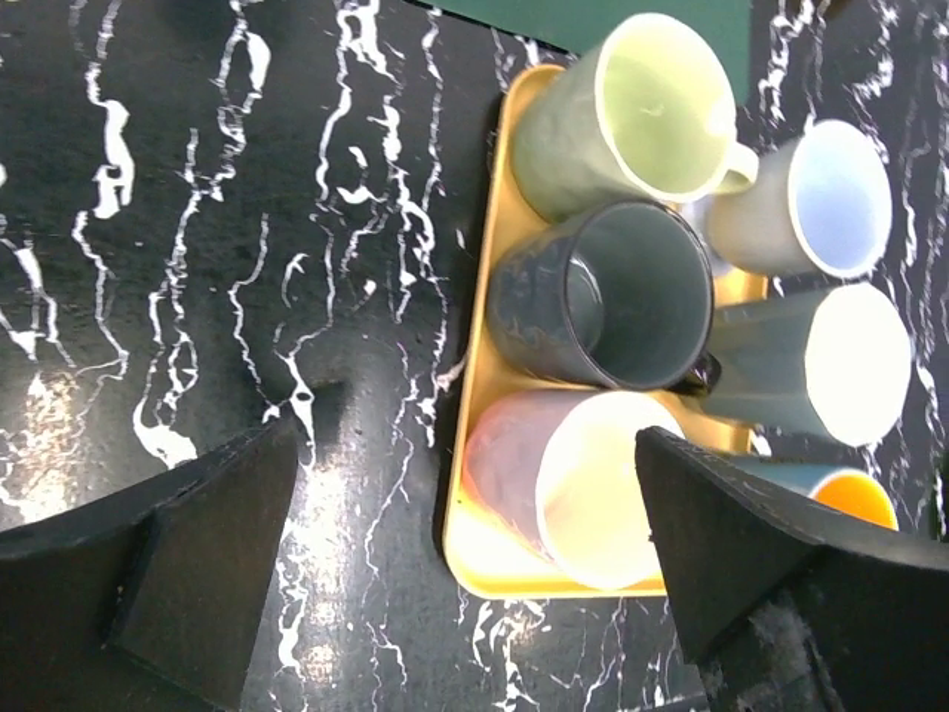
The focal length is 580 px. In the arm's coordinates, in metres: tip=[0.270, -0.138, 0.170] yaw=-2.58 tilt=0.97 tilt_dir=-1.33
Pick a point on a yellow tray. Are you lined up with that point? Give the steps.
Yellow tray: pixel (490, 562)
Where the gripper would land, going straight down: (335, 407)
Gap right in the image ≈ 0.089 m
Gap up in the image ≈ -0.088 m
Image right, in the arm's axes = (cos(yaw), sin(yaw)) = (cos(-2.58), sin(-2.58)) = (-0.846, -0.533)
Image up, in the arm's axes = (-sin(yaw), cos(yaw)) = (0.533, -0.846)
Move = gap right × image right + gap up × image up = 0.089 × (-0.846, -0.533) + (-0.088) × (0.533, -0.846) = (-0.122, 0.027) m
Target = tip + move = (0.270, -0.138) + (-0.122, 0.027) = (0.148, -0.111) m
Length of the move = √((-0.122)² + 0.027²) = 0.125 m
Lined up (within 0.02 m)? 0.125 ≥ 0.02, so no
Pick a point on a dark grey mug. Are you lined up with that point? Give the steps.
Dark grey mug: pixel (604, 300)
Where the gripper would land, going straight down: (335, 407)
Gap right in the image ≈ 0.155 m
Gap up in the image ≈ 0.064 m
Image right, in the arm's axes = (cos(yaw), sin(yaw)) = (cos(-2.58), sin(-2.58)) = (-0.846, -0.533)
Image up, in the arm's axes = (-sin(yaw), cos(yaw)) = (0.533, -0.846)
Move = gap right × image right + gap up × image up = 0.155 × (-0.846, -0.533) + 0.064 × (0.533, -0.846) = (-0.097, -0.137) m
Target = tip + move = (0.270, -0.138) + (-0.097, -0.137) = (0.173, -0.275) m
Length of the move = √((-0.097)² + (-0.137)²) = 0.168 m
Lined up (within 0.02 m)? 0.168 ≥ 0.02, so no
